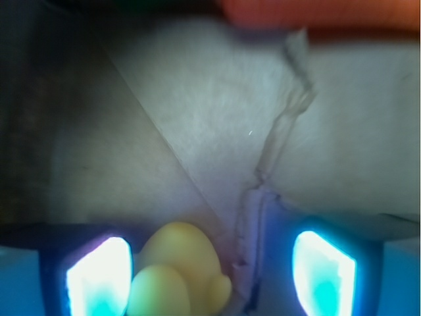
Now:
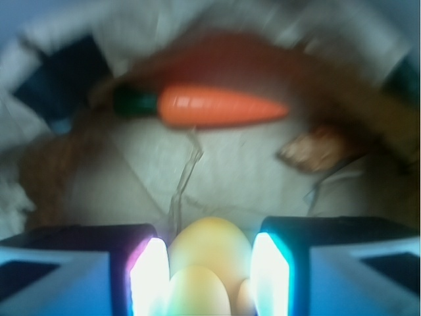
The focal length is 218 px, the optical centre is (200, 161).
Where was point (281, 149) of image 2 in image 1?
out of view
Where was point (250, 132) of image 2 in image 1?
[415, 54]
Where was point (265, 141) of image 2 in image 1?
out of view
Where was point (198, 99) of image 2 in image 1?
out of view
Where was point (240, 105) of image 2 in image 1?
out of view
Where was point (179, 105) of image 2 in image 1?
out of view
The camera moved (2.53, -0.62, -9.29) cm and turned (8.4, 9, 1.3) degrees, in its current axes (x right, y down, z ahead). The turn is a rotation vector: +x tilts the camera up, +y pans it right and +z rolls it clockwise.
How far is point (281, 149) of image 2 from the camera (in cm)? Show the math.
Same point in image 1: out of view, so can't triangulate
Depth ≈ 17.5 cm
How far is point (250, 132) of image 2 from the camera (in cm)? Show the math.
Same point in image 1: (415, 54)
Lens distortion: too large to triangulate
Depth ≈ 17.7 cm
